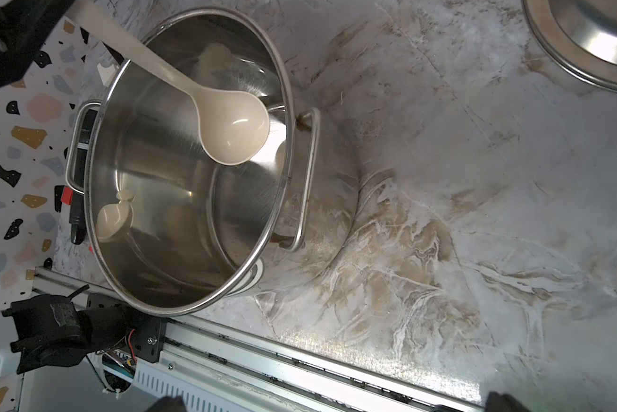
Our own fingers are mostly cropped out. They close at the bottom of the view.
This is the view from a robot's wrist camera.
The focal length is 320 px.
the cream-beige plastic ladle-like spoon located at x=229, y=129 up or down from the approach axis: up
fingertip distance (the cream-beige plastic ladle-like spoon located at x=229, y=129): 293 millimetres
